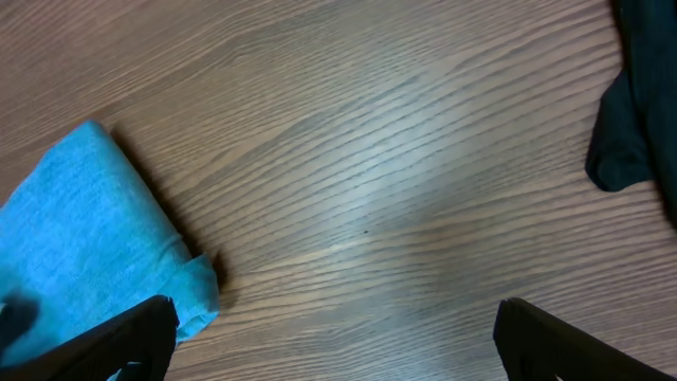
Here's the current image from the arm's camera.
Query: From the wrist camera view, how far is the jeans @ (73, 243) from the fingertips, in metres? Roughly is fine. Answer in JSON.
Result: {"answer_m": 0.34}
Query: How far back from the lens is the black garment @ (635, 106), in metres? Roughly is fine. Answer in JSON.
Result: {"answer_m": 0.25}
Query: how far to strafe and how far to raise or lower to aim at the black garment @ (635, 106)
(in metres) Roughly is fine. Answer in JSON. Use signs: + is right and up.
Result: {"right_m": 0.22, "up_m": 0.02}
